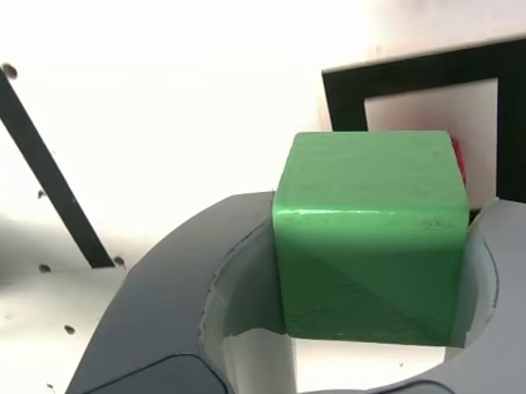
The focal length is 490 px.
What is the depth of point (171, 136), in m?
0.27
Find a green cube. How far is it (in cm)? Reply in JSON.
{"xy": [373, 207], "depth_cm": 9.8}
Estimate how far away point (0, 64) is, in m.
0.26
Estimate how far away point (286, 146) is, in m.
0.26
